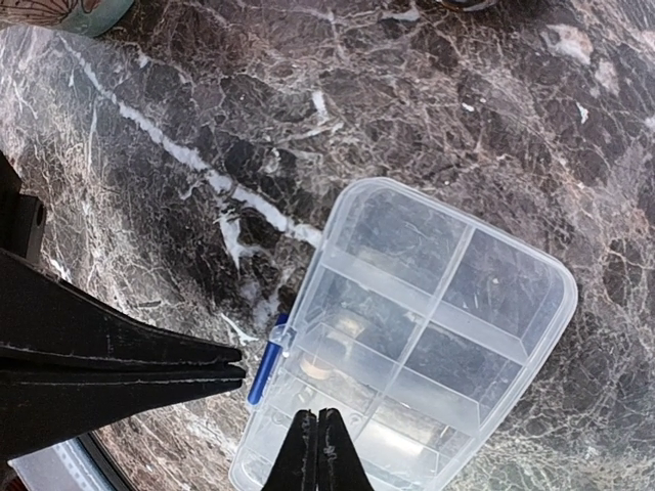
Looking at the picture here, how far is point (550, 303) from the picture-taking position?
8.6 cm

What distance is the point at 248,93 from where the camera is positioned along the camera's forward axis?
0.374 ft

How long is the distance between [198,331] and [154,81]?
11.0 cm

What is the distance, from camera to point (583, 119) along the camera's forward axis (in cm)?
7.6

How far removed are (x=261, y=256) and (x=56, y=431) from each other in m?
0.084

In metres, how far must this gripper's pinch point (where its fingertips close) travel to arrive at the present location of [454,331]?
0.049

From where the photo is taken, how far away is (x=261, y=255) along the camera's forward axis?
12.0cm

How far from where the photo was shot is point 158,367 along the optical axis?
7.7cm

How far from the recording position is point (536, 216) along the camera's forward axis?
86 mm

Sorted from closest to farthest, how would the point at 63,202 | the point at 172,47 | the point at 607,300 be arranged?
the point at 607,300 < the point at 172,47 < the point at 63,202

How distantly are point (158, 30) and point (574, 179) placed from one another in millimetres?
172

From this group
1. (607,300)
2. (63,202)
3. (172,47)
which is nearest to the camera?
(607,300)

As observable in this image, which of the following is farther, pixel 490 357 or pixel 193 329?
pixel 193 329

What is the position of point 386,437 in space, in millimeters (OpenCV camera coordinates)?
(24, 68, 110)

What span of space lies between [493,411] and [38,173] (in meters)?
0.278

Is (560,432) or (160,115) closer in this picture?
(560,432)

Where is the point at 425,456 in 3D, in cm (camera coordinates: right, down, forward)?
(3.8, 7.5, 10.6)

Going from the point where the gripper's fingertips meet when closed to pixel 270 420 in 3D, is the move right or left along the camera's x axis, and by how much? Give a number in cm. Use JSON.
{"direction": "left", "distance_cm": 1.9}

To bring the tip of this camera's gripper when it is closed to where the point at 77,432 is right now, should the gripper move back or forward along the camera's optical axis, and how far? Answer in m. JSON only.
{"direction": "back", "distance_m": 0.034}

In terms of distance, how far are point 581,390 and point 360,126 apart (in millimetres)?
111

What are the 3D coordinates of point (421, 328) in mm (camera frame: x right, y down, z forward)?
(32, 25, 102)

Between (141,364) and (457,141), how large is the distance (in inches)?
4.02

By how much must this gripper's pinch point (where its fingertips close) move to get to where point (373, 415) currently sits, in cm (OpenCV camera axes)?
(1.9, 0.7, 1.8)

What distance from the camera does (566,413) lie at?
86 mm

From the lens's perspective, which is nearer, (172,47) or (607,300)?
(607,300)

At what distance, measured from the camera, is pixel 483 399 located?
0.317 feet

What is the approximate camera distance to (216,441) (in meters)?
0.143
